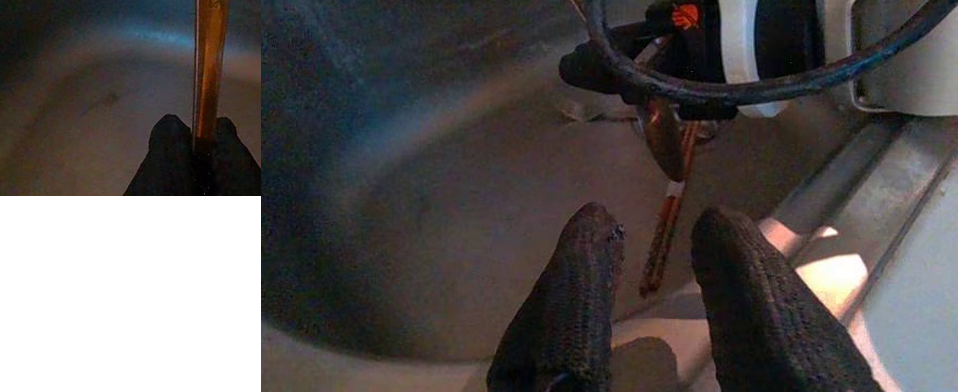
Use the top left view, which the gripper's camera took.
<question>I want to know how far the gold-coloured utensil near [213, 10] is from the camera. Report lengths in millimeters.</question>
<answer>69 mm</answer>
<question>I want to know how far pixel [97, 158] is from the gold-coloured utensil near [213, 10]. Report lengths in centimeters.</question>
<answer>20.9 cm</answer>
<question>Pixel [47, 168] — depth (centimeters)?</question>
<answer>25.9 cm</answer>
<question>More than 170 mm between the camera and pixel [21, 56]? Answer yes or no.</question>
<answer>yes</answer>
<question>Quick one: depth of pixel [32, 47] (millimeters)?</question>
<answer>286 mm</answer>
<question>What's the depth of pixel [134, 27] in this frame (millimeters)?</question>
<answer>308 mm</answer>
